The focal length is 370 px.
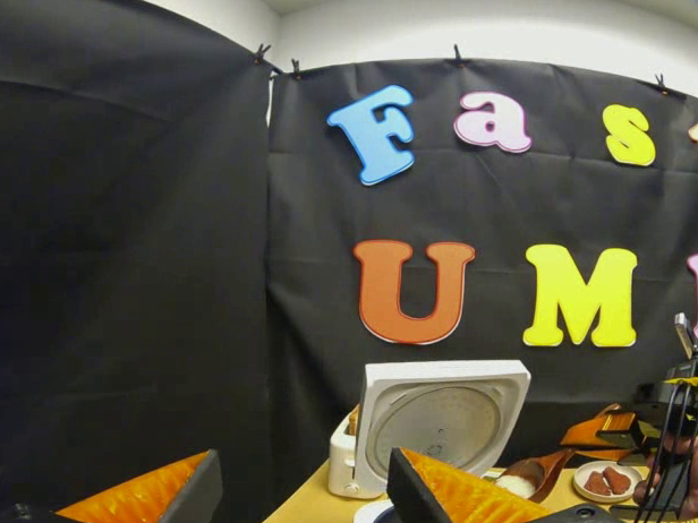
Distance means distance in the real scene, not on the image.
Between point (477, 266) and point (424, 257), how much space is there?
0.472 ft

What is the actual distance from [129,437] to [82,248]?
44.5cm

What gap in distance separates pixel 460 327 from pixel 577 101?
2.842 ft

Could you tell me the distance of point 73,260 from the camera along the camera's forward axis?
50.6cm

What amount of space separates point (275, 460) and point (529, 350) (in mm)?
833

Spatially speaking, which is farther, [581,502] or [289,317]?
[289,317]

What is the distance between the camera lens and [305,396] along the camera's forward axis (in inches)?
37.84

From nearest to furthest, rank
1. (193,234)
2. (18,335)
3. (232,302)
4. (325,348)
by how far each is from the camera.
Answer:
(18,335) < (193,234) < (232,302) < (325,348)

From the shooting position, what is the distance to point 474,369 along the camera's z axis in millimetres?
405

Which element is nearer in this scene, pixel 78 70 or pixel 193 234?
pixel 78 70

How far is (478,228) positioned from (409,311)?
0.313 metres

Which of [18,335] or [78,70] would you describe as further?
[78,70]

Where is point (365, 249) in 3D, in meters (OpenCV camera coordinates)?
(0.045, -0.037, 0.976)

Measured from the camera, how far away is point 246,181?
931mm

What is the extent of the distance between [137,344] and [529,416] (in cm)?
96.4

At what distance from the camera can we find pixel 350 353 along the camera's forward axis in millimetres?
941

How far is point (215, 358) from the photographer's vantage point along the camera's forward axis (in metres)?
0.797

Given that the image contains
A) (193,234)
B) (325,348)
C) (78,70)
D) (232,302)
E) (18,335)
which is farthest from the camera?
(325,348)

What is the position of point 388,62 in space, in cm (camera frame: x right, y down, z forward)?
(13.8, -72.8, 99.6)

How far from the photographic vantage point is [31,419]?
384 mm

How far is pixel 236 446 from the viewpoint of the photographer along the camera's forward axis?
80.8 cm

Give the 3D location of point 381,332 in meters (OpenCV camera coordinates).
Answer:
(0.087, 0.211, 0.935)

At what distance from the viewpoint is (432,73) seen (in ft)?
3.164
